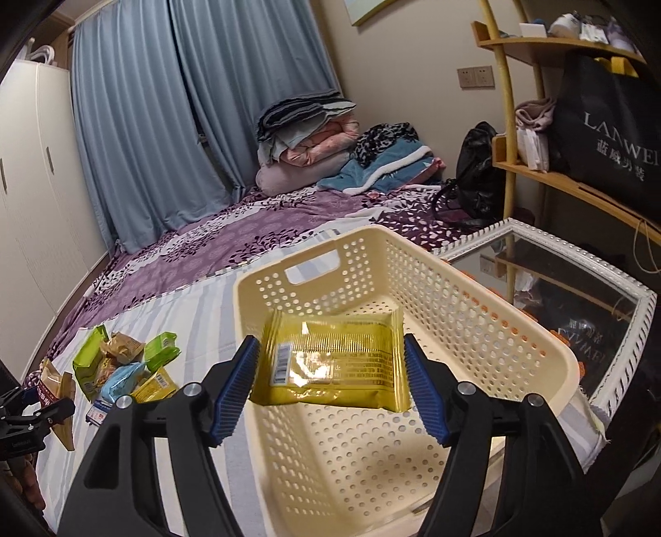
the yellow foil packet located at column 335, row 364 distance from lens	4.3in
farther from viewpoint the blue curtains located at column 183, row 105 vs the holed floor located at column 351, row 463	The blue curtains
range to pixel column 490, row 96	23.9in
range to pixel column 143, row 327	18.3in
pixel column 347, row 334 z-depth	4.7in
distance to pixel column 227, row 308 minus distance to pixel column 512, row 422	15.2in
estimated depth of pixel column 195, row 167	51.9in
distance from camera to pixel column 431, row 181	42.5in
